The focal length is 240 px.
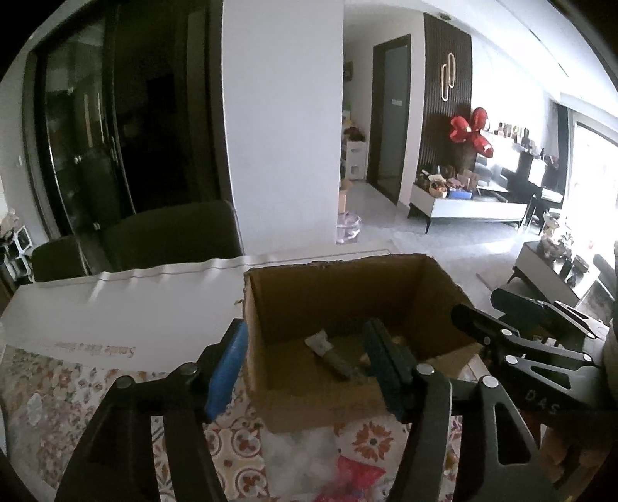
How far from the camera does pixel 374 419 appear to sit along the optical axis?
0.250 m

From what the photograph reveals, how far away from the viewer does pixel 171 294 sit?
43.6 centimetres

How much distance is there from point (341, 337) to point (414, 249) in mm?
1769

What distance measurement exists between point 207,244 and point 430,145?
2322 millimetres

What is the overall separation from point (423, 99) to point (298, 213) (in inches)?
68.24

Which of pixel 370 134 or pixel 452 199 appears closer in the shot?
pixel 452 199

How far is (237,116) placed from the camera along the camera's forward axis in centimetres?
95.5

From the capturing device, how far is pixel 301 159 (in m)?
1.162

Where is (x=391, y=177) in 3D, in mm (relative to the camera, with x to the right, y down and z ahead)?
(1081, -1080, 2748)

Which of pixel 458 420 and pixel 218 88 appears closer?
pixel 458 420

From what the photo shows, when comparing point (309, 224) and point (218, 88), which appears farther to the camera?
point (309, 224)

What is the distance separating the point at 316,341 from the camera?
12.96 inches

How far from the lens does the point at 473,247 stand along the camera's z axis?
76.22 inches

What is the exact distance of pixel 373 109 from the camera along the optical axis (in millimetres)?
2675

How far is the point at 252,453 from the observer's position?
8.45 inches

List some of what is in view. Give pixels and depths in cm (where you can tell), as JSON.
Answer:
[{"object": "box", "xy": [347, 294], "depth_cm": 29.8}, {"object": "white tablecloth", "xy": [128, 309], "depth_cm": 39.2}, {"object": "stick packet", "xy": [331, 355], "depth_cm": 31.3}, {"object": "red wrapper", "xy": [355, 475]}]

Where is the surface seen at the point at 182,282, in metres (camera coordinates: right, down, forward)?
(-0.270, 0.043, 0.469)

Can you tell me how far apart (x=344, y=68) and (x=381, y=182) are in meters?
2.254
